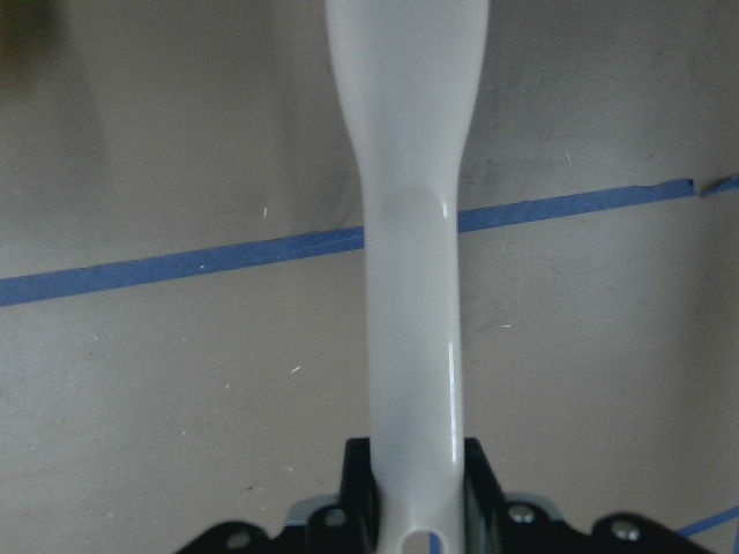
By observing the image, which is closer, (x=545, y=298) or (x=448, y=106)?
(x=448, y=106)

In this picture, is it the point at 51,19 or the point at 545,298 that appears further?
the point at 545,298

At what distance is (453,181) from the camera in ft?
0.444

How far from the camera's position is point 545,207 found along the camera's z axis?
253 millimetres

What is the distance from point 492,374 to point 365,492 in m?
0.156

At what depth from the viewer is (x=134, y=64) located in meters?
0.183

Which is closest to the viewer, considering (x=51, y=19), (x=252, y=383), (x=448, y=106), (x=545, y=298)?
(x=448, y=106)

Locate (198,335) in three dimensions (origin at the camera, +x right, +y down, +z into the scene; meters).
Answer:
(-0.070, 0.023, 0.217)

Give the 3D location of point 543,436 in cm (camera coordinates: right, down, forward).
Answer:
(9.5, 8.7, 29.4)

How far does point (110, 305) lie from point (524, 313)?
0.186 m

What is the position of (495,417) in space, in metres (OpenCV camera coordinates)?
(0.065, 0.072, 0.280)

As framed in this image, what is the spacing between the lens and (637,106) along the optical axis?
0.830 feet

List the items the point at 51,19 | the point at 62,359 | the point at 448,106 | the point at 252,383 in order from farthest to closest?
the point at 252,383 → the point at 62,359 → the point at 51,19 → the point at 448,106

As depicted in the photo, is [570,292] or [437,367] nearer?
[437,367]

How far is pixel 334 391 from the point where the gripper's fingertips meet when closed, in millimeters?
89

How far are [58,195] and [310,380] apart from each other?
12.3 cm

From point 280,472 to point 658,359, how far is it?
0.718 ft

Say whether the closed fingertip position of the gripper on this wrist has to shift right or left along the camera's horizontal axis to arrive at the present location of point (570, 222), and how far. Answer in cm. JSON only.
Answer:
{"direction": "right", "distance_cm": 8.5}

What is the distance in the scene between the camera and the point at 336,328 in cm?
23.6

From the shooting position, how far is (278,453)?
0.245m

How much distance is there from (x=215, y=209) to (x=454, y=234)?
0.107m

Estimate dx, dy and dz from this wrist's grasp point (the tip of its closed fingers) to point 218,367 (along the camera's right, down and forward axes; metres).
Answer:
(-0.076, -0.021, 0.064)

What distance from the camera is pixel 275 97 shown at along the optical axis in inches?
7.91

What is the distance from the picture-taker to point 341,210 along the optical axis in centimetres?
22.1

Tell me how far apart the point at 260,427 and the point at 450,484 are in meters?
0.126

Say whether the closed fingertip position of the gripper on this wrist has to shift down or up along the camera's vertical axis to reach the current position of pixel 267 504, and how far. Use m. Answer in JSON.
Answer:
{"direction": "down", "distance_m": 0.048}

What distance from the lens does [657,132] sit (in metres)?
0.261
